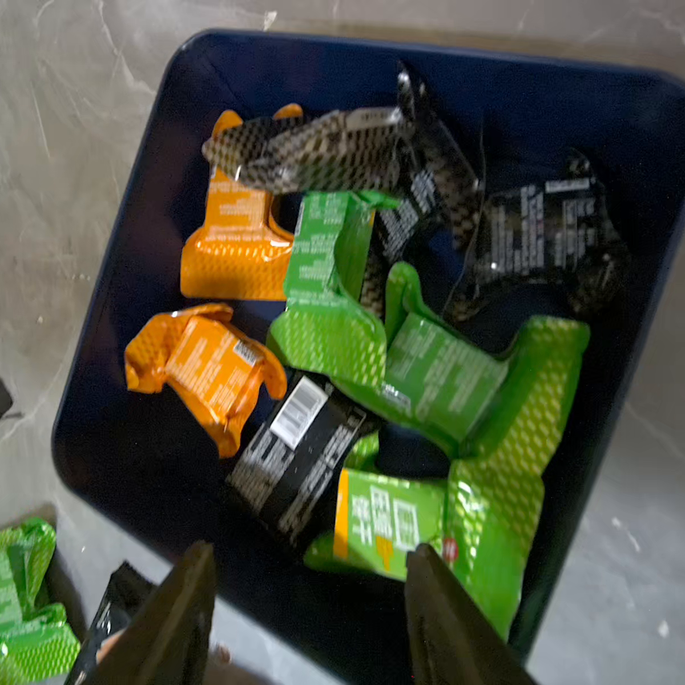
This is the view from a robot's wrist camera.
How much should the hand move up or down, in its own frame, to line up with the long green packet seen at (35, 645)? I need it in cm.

The gripper's vertical error to the long green packet seen at (35, 645), expressed in its own frame, is 15.3 cm down.

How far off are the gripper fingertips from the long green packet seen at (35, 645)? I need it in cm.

The long green packet seen at (35, 645) lies roughly 22.6 cm from the fingertips.

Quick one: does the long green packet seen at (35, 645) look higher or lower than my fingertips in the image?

In the image, the long green packet seen at (35, 645) appears lower than the fingertips.

